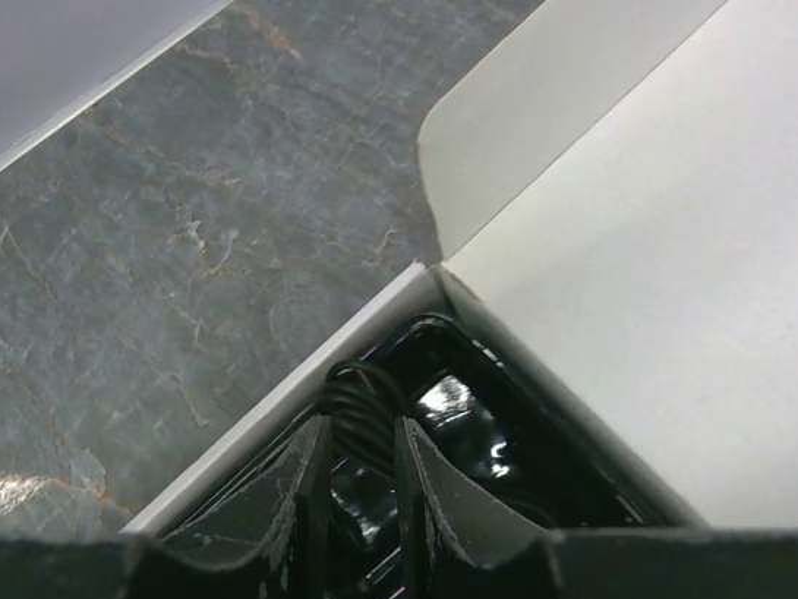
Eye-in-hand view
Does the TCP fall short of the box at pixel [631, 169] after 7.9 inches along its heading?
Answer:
no
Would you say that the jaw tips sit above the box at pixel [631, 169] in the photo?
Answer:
no
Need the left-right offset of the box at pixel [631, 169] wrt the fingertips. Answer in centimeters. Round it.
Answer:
9 centimeters right
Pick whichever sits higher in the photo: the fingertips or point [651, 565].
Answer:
the fingertips
